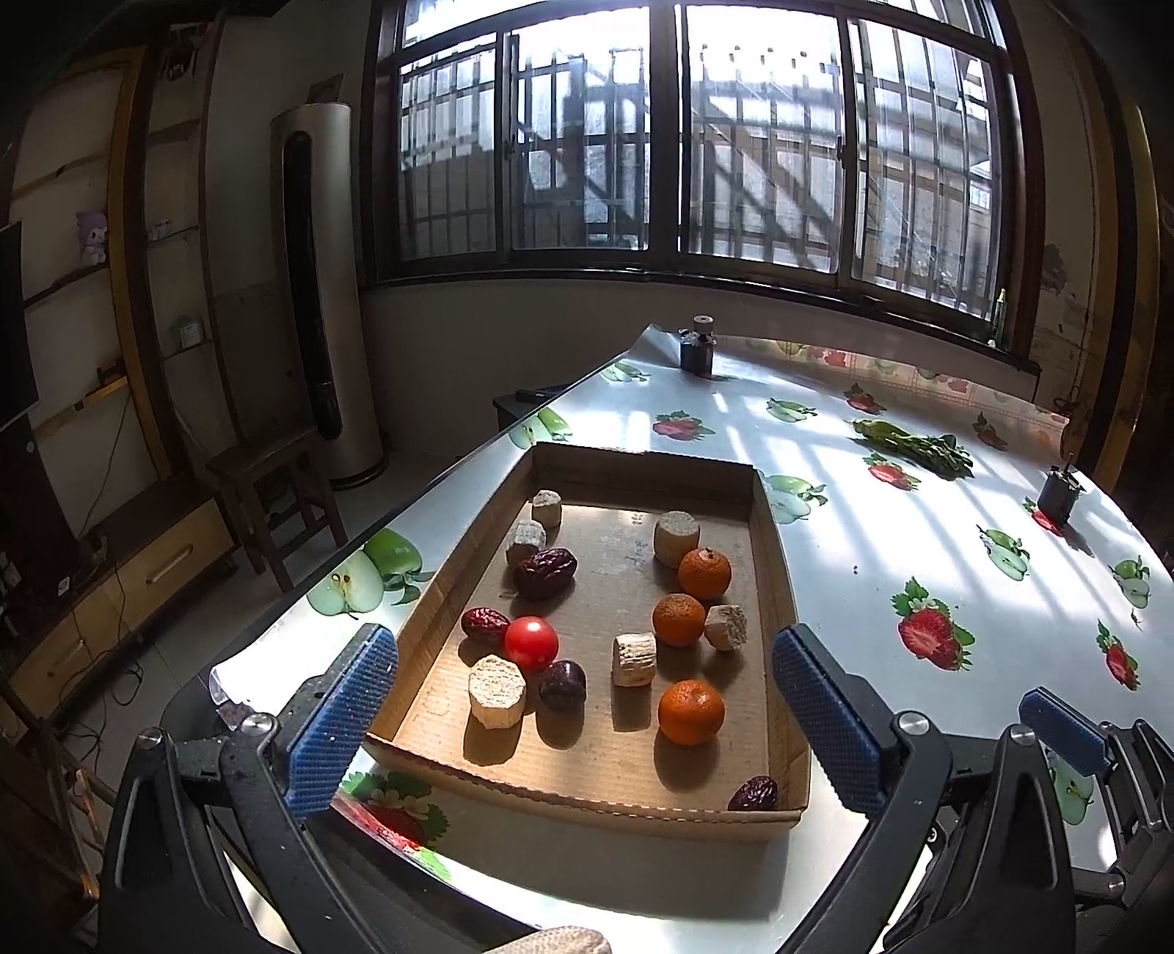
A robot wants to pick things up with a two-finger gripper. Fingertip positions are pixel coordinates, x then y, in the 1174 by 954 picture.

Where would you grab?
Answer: [[637, 707], [737, 739]]

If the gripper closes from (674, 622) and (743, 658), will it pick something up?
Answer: No

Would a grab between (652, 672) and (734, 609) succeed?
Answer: No

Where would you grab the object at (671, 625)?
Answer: [[639, 626], [755, 644]]

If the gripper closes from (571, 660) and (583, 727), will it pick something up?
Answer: Yes

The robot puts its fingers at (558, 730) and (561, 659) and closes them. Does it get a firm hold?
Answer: Yes

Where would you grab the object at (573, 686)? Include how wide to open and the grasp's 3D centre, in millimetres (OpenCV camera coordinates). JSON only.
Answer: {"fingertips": [[557, 746], [559, 647]], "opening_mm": 64, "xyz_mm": [-14, 104, 220]}

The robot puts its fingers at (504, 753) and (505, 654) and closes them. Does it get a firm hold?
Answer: Yes

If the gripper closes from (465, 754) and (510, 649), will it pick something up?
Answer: Yes

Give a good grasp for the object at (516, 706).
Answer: [[466, 732], [528, 670]]

